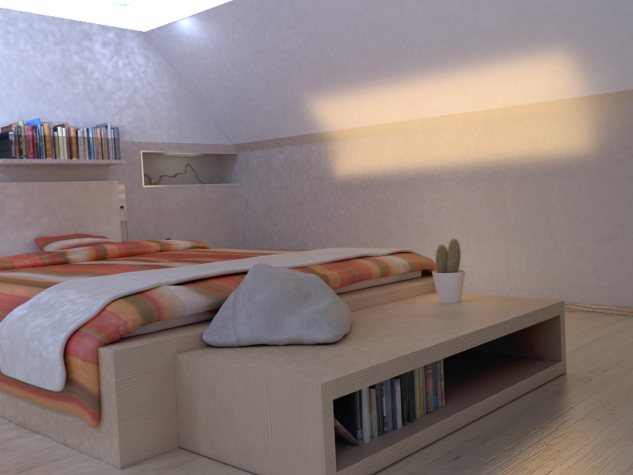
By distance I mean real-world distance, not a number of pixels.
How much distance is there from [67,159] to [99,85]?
0.76 meters

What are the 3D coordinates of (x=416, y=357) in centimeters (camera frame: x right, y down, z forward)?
(30, 36, 208)

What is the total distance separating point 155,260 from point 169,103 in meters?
2.40

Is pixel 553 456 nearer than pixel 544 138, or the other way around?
pixel 553 456

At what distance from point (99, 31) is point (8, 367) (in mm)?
3622

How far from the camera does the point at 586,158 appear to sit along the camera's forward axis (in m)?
4.12

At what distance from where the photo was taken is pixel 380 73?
4.70m

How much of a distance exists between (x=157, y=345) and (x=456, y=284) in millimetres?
1337

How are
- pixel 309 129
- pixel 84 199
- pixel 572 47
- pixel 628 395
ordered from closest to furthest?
1. pixel 628 395
2. pixel 572 47
3. pixel 84 199
4. pixel 309 129

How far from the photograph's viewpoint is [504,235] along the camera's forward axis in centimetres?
454

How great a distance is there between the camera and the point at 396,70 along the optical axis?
4607 mm

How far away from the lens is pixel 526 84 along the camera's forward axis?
4.18m

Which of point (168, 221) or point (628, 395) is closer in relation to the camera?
point (628, 395)

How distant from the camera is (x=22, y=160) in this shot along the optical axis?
4.67 m

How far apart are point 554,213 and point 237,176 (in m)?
3.07

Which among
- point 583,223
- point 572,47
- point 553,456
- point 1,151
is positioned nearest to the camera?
point 553,456

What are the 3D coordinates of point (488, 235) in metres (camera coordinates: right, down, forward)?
(1.17, -0.01, 4.63)

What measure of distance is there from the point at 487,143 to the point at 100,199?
287 cm

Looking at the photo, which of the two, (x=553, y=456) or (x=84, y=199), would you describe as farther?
(x=84, y=199)

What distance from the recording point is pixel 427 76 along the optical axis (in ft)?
14.8

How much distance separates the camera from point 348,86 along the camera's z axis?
16.2 feet

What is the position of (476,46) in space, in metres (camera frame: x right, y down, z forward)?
(0.97, -1.16, 4.15)

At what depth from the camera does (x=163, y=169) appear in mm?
6100
